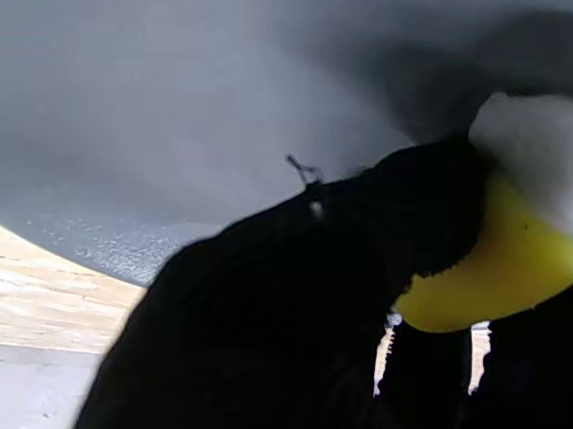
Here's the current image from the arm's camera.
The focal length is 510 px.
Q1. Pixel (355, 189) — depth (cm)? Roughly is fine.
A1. Pixel (355, 189) sits about 8 cm away.

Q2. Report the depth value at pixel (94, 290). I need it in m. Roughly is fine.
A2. Around 0.29 m.

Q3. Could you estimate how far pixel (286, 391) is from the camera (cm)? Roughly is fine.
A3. It's 6 cm away.

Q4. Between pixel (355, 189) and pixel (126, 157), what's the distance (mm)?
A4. Roughly 57 mm.

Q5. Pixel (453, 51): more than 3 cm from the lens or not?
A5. Yep

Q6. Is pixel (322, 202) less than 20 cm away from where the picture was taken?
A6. Yep

